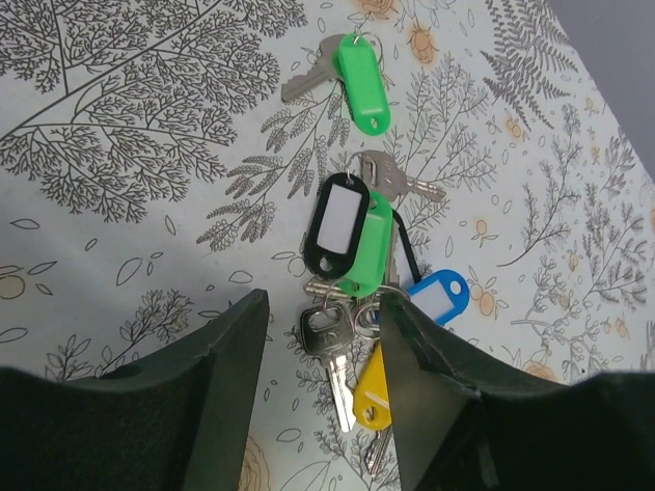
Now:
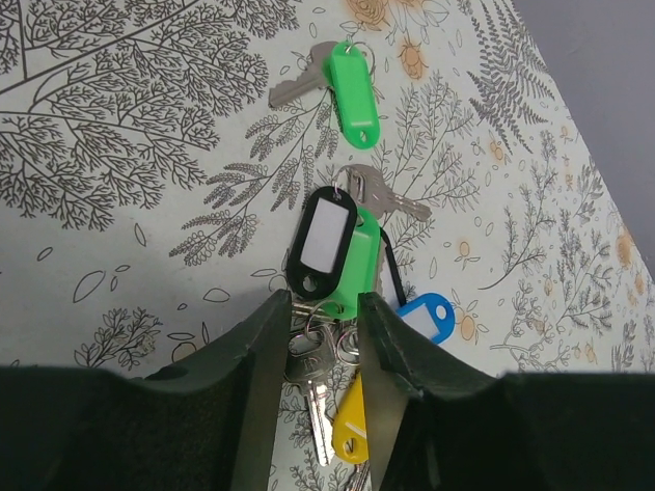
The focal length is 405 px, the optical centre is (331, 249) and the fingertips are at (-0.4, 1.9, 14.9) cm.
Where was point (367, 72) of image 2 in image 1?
[376, 60]
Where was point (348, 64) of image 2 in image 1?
[356, 55]
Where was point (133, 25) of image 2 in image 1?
[155, 37]
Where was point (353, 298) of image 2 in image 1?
[368, 277]
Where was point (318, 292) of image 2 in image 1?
[335, 272]
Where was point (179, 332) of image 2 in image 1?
[208, 310]
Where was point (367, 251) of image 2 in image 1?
[381, 232]
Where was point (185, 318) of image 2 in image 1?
[213, 297]
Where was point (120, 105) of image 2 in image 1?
[148, 110]
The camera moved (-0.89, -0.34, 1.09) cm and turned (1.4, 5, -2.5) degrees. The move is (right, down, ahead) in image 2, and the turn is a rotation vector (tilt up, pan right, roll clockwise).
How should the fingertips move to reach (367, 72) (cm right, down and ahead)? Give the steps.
In image 1: (376, 60)
Lens distortion: small
With the camera's turn undone = (376, 60) rotated by (-1.4, -5, 2.5) degrees = (348, 74)
Parallax in x = 348 - 367 = -19 px
Pixels from centre = 348 - 331 = 17 px
Depth = (focal length · move right - pixels from centre · move ahead) / parallax = (405 · (-0.89) - 17 · 1.09) / (-19) = (-360.45 - 18.53) / (-19) = -378.98 / (-19) = 19.9 cm
Right of the camera = (x - centre x) · depth / focal length = (367 - 331) · 19.9 / 405 = 1.8 cm
Down from the camera = (y - centre y) · depth / focal length = (72 - 249) · 19.9 / 405 = -8.7 cm
Offset = (right, down, depth) - fingertips = (1.8, -8.7, 19.9) - (-0.4, 1.9, 14.9) = (2.2, -10.6, 5.0) cm
Is that point where the fingertips would close? no
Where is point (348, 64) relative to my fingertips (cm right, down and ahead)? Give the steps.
In image 1: (356, 55)
Lens distortion: small
With the camera's turn undone = (356, 55) rotated by (-1.4, -5, 2.5) degrees = (329, 68)
Parallax in x = 329 - 348 = -19 px
Pixels from centre = 329 - 331 = -2 px
Depth = (focal length · move right - pixels from centre · move ahead) / parallax = (405 · (-0.89) - (-2) · 1.09) / (-19) = (-360.45 - (-2.18)) / (-19) = -358.27 / (-19) = 18.9 cm
Right of the camera = (x - centre x) · depth / focal length = (348 - 331) · 18.9 / 405 = 0.8 cm
Down from the camera = (y - centre y) · depth / focal length = (64 - 249) · 18.9 / 405 = -8.6 cm
Offset = (right, down, depth) - fingertips = (0.8, -8.6, 18.9) - (-0.4, 1.9, 14.9) = (1.2, -10.5, 4.0) cm
Is that point where the fingertips would close? no
